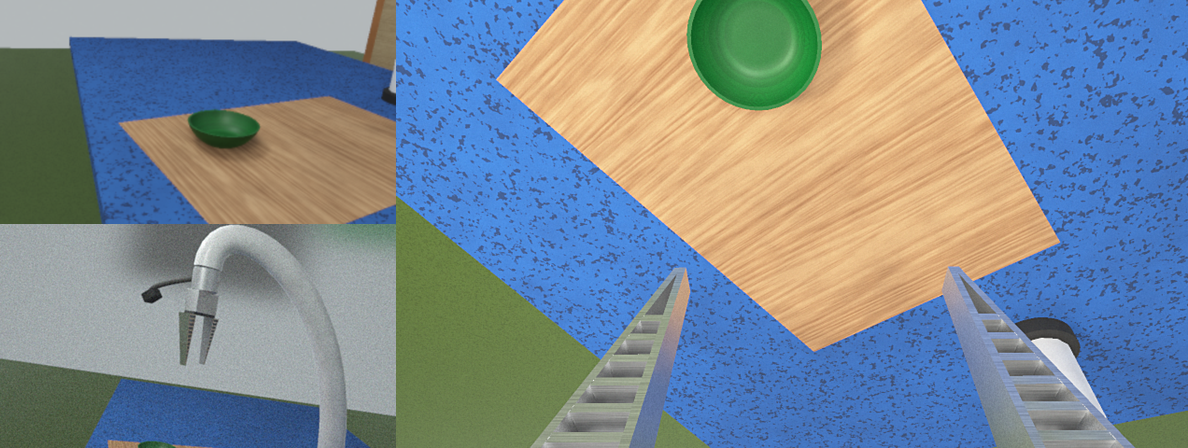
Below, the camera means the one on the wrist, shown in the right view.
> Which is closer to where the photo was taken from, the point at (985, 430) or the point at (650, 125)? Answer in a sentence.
The point at (985, 430) and the point at (650, 125) differ in depth, and the closer of them is the point at (650, 125).
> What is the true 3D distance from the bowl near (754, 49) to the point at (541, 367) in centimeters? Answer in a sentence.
The distance of the bowl near (754, 49) from the point at (541, 367) is about 205.3 centimetres.
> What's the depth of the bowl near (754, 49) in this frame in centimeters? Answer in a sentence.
The camera sees the bowl near (754, 49) at a depth of 34.9 centimetres.
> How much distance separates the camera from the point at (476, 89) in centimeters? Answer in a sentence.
The camera is separated from the point at (476, 89) by 38.5 centimetres.
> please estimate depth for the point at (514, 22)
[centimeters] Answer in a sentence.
The point at (514, 22) lies at roughly 35.0 centimetres from the camera.
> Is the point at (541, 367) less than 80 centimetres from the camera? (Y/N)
N
